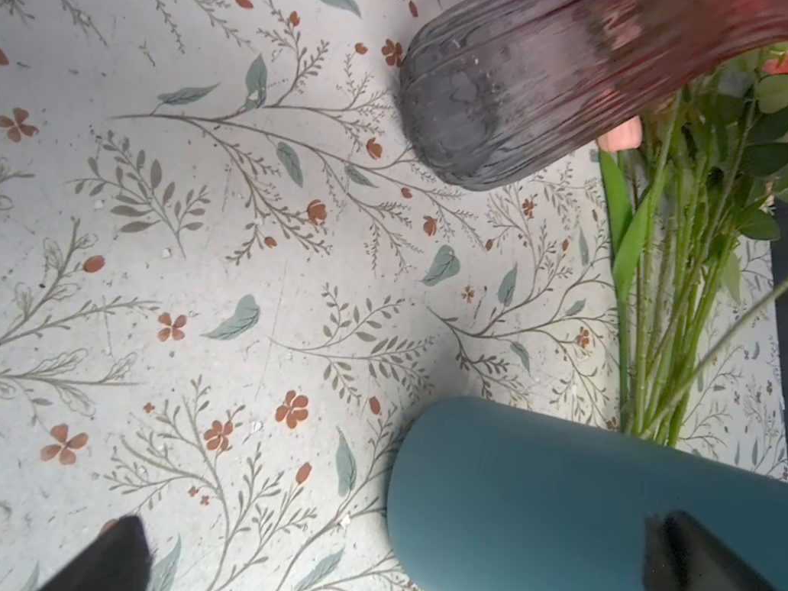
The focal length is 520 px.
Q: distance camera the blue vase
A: Looks like 0.210 meters.
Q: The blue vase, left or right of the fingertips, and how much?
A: About 0.052 meters to the right.
